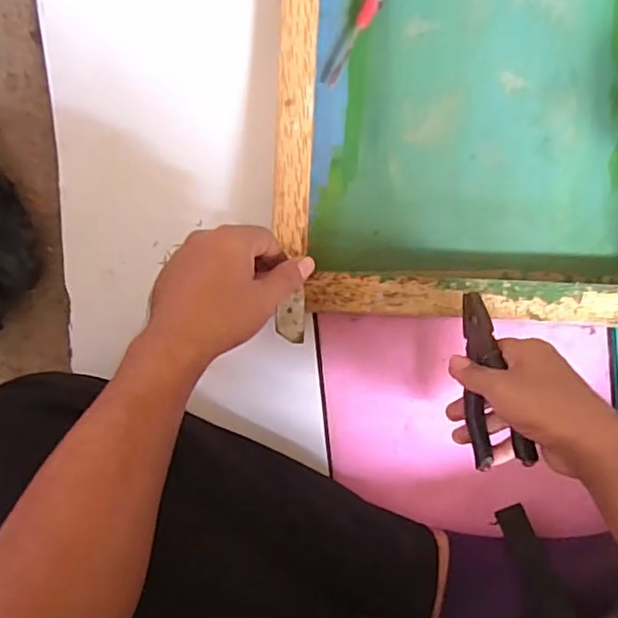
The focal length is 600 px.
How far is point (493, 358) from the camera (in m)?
0.473
